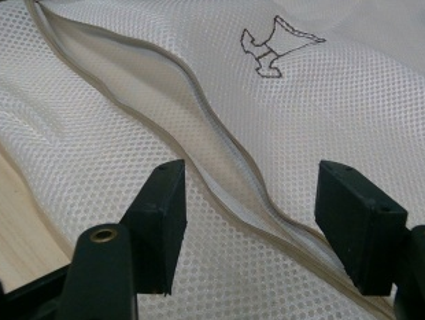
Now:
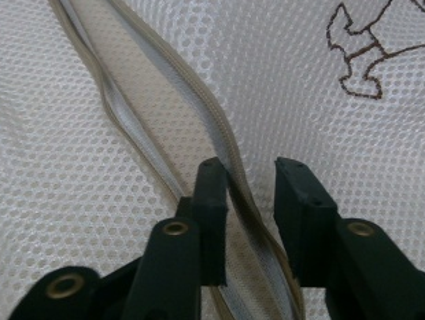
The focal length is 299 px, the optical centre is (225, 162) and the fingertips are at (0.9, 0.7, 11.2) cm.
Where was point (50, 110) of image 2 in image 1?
[81, 114]
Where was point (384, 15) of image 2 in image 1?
[272, 37]
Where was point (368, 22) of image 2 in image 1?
[264, 40]
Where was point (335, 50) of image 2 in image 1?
[248, 53]
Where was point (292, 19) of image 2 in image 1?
[219, 38]
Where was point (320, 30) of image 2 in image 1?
[237, 42]
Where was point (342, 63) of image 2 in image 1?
[254, 60]
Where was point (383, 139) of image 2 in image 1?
[289, 99]
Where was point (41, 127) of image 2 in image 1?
[78, 123]
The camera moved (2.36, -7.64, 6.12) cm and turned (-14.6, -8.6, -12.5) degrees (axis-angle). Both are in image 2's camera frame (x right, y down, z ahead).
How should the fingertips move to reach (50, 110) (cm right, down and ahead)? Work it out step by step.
In image 1: (81, 114)
Lens distortion: small
Corrected for the turn = (81, 114) rotated by (14.6, 8.6, 12.5) degrees = (145, 9)
Disparity in y = 9 - 110 = -101 px
Pixels from centre = 9 - 162 = -153 px
Depth = (focal length × move down - pixels from centre × move ahead) / disparity = (299 × (-7.64) - (-153) × 6.12) / (-101) = (-2284.36 - (-936.36)) / (-101) = -1348 / (-101) = 13.3 cm
Right of the camera = (x - centre x) × depth / focal length = (50 - 225) × 13.3 / 299 = -7.8 cm
Down from the camera = (y - centre y) × depth / focal length = (110 - 162) × 13.3 / 299 = -2.3 cm
Offset = (right, down, depth) - fingertips = (-7.8, -2.3, 13.3) - (0.9, 0.7, 11.2) = (-8.7, -3.0, 2.1) cm
Is that point where the fingertips would close? no
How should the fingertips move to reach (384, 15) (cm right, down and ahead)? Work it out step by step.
In image 1: (272, 37)
Lens distortion: small
Corrected for the turn = (272, 37) rotated by (14.6, 8.6, 12.5) degrees = (372, -52)
Disparity in y = -52 - 15 = -67 px
Pixels from centre = -52 - 162 = -214 px
Depth = (focal length × move down - pixels from centre × move ahead) / disparity = (299 × (-7.64) - (-214) × 6.12) / (-67) = (-2284.36 - (-1309.68)) / (-67) = -974.68 / (-67) = 14.5 cm
Right of the camera = (x - centre x) × depth / focal length = (384 - 225) × 14.5 / 299 = 7.7 cm
Down from the camera = (y - centre y) × depth / focal length = (15 - 162) × 14.5 / 299 = -7.1 cm
Offset = (right, down, depth) - fingertips = (7.7, -7.1, 14.5) - (0.9, 0.7, 11.2) = (6.8, -7.8, 3.3) cm
Is that point where the fingertips would close? no
